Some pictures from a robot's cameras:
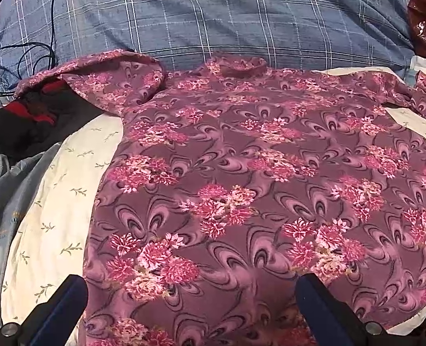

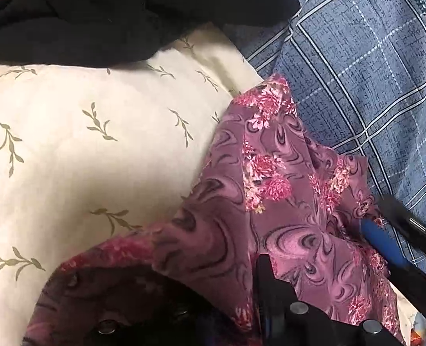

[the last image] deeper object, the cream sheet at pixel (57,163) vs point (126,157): point (126,157)
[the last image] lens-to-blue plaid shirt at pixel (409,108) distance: 7.1 in
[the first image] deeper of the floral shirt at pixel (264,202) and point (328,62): point (328,62)
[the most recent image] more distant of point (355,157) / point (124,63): point (355,157)
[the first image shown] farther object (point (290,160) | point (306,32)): point (306,32)
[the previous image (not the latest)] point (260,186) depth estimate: 7.9 in
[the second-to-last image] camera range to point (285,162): 8.7 in
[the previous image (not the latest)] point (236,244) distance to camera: 6.4 in
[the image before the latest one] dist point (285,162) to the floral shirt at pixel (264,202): 2.1 in
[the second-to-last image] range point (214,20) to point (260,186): 16.1 in
